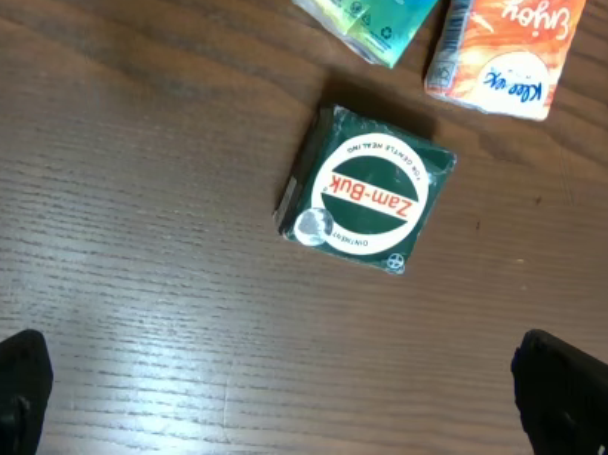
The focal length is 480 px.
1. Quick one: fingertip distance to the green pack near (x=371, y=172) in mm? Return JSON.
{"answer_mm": 125}
